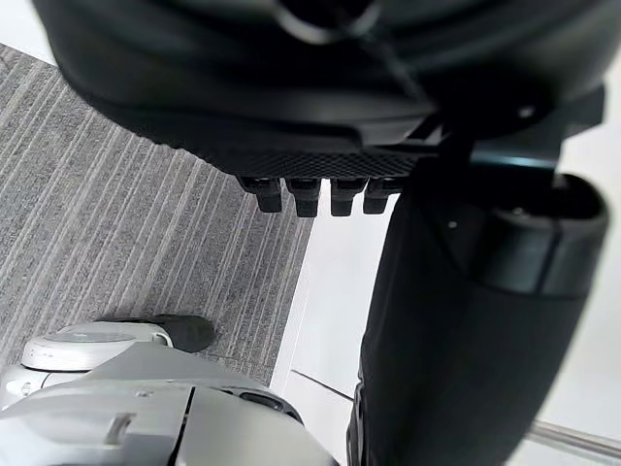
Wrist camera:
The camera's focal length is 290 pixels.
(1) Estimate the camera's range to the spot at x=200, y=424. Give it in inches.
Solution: roughly 3.6 in
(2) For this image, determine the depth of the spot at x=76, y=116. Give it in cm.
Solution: roughly 53.0 cm
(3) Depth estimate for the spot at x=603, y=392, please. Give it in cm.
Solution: roughly 14.5 cm
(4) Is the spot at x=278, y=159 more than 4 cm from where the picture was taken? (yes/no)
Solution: yes
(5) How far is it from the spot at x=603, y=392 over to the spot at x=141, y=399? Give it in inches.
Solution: roughly 8.3 in
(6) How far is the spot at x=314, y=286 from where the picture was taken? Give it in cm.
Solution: roughly 56.0 cm
